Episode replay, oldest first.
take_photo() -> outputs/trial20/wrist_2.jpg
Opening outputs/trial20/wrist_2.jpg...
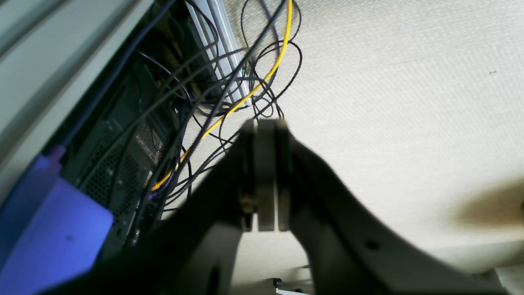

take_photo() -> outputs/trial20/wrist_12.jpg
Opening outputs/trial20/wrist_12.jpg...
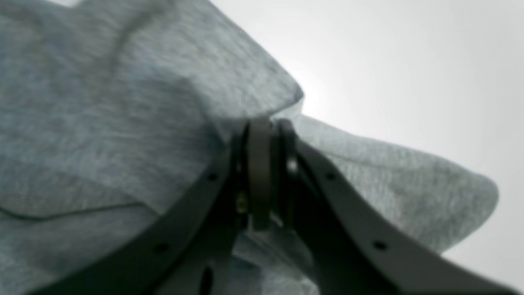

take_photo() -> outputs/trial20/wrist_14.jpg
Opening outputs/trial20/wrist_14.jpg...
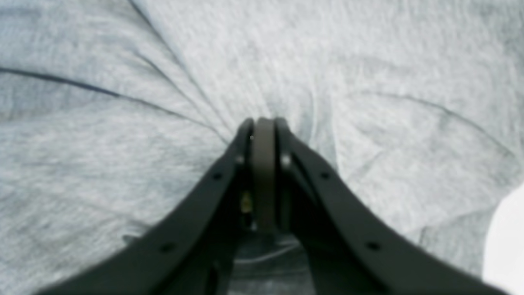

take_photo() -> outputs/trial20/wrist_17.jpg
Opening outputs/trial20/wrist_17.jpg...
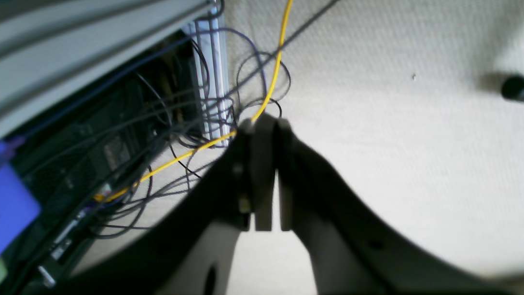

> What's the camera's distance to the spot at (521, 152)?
66.1 cm
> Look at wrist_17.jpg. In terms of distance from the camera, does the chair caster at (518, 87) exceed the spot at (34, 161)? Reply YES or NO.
YES
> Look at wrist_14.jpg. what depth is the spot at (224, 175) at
8.6 cm
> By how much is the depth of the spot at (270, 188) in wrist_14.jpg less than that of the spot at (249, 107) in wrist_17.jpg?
57.4 cm
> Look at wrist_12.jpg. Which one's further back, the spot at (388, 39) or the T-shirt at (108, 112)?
the spot at (388, 39)
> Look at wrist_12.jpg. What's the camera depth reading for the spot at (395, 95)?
17.4 cm
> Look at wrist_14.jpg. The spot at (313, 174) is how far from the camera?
8.5 cm
